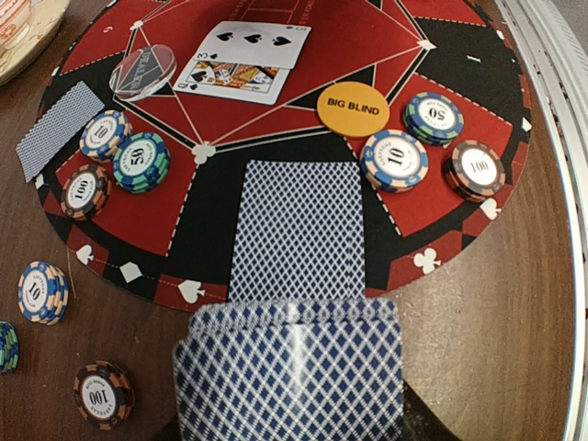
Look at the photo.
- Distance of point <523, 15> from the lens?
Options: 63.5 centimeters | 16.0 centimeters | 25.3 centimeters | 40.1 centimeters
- 25.3 centimeters
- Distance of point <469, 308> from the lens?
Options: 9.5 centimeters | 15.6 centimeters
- 15.6 centimeters
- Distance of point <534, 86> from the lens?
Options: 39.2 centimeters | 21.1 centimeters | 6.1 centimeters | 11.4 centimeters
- 21.1 centimeters
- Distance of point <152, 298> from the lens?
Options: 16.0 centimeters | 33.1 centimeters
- 16.0 centimeters
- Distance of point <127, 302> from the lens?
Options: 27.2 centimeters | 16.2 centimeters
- 16.2 centimeters
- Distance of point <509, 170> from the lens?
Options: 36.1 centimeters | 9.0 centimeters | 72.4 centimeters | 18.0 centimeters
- 18.0 centimeters
